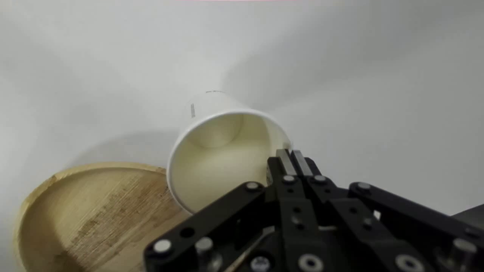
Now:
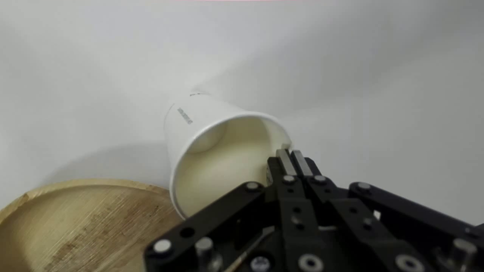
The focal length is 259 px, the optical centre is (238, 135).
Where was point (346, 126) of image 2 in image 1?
[340, 112]
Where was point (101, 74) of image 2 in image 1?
[114, 70]
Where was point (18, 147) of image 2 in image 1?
[46, 135]
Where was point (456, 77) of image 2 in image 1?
[448, 63]
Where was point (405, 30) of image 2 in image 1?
[394, 19]
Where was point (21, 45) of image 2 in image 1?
[45, 46]
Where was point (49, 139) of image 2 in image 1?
[71, 127]
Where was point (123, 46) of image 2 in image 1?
[132, 43]
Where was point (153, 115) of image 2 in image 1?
[160, 105]
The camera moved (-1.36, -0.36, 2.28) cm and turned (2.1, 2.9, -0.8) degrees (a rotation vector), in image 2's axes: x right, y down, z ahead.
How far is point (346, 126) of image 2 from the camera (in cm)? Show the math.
Same point in image 1: (340, 112)
Lens distortion: small
Corrected for the turn = (340, 112) rotated by (-2.1, -2.9, 0.8) degrees = (325, 123)
Disparity in x = 325 - 346 = -21 px
Pixels from centre = 325 - 238 = 87 px
Depth = (focal length · move right - pixels from centre · move ahead) / disparity = (259 · (-1.36) - 87 · 2.28) / (-21) = (-352.24 - 198.36) / (-21) = -550.6 / (-21) = 26.2 cm
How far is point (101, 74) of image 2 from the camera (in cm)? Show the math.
Same point in image 1: (114, 70)
Lens distortion: small
Corrected for the turn = (114, 70) rotated by (-2.1, -2.9, 0.8) degrees = (100, 77)
Disparity in y = 77 - 74 = 3 px, too small to triangulate
Estimated depth ≈ 20.3 cm
